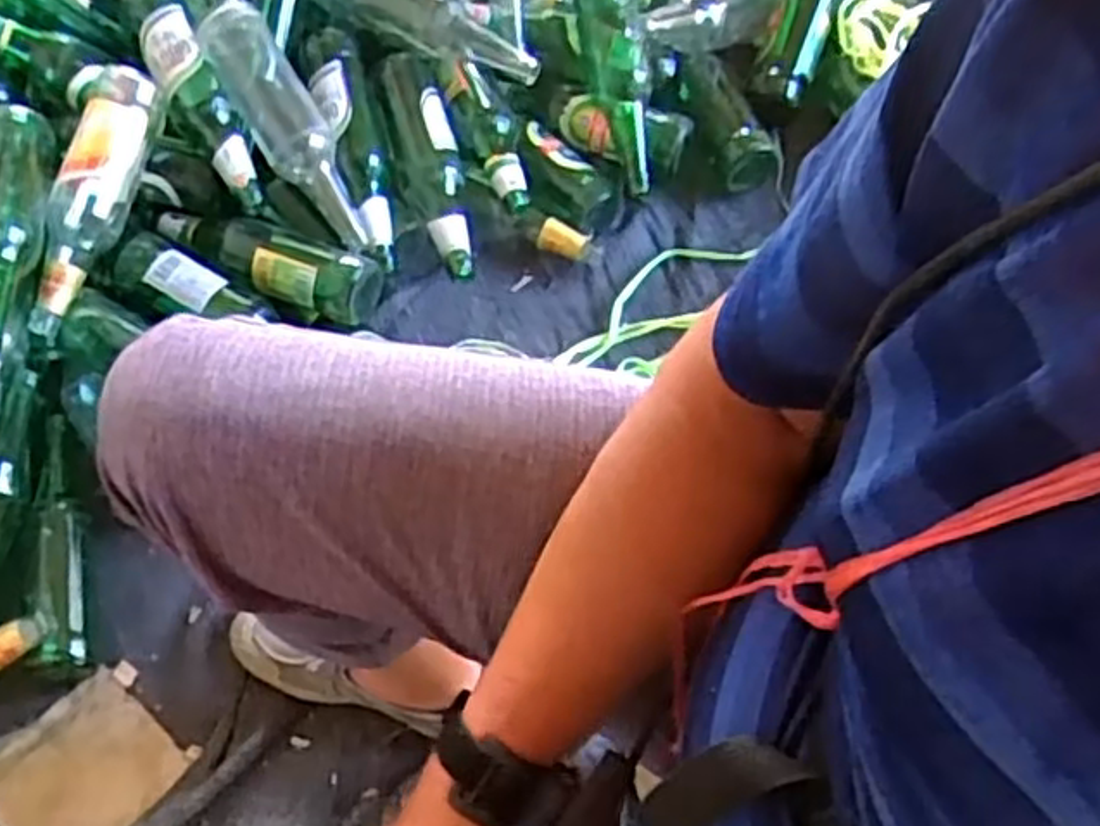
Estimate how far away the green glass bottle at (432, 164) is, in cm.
106.5
